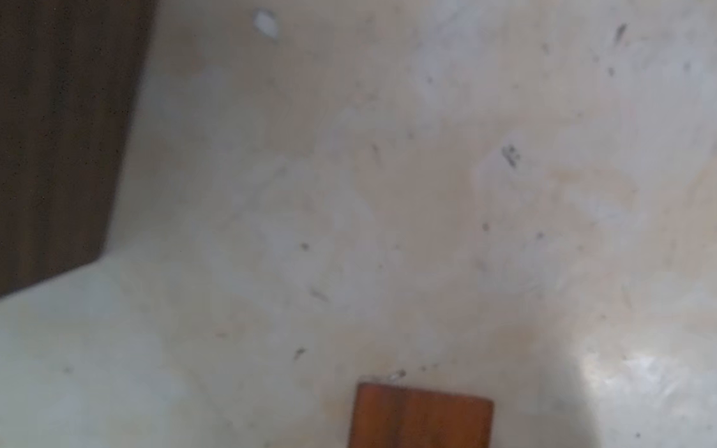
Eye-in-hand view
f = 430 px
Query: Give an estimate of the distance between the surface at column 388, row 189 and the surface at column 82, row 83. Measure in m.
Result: approximately 0.045m
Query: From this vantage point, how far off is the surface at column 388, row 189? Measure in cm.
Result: approximately 7.8cm
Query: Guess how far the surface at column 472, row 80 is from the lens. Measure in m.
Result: approximately 0.072m
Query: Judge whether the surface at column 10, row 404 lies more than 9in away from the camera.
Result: no
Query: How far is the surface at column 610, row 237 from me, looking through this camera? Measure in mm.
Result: approximately 73mm
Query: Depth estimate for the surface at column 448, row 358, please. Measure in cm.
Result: approximately 8.3cm
